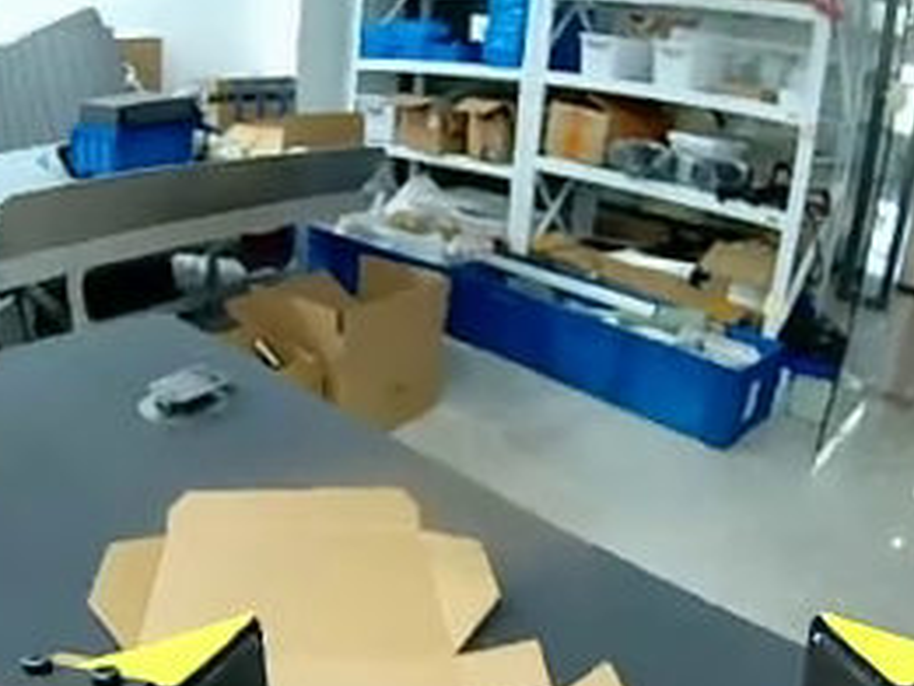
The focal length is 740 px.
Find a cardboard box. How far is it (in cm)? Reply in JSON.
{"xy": [376, 337], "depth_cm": 202.8}
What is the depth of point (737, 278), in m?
2.60
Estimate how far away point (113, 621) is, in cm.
38.0
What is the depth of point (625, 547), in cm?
176.8
